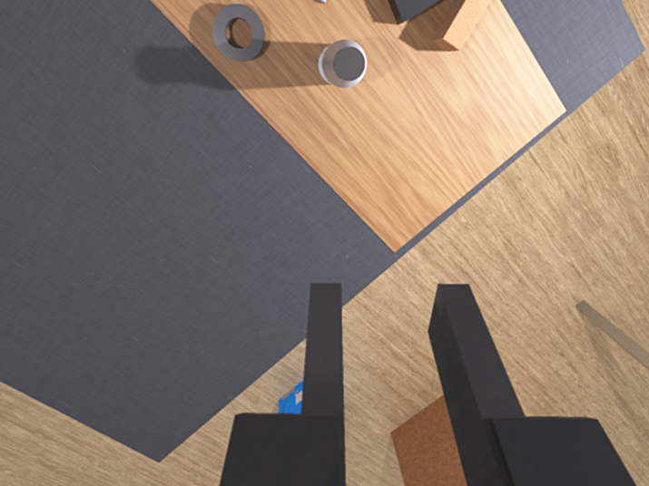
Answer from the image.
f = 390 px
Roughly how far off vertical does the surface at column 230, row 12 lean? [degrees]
90°
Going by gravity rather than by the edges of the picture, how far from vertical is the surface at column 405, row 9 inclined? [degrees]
89°
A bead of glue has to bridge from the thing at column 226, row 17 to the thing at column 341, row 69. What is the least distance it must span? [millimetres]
67 millimetres
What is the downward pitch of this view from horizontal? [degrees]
65°
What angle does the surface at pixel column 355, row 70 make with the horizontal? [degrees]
0°
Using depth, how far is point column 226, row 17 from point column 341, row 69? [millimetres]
172 millimetres
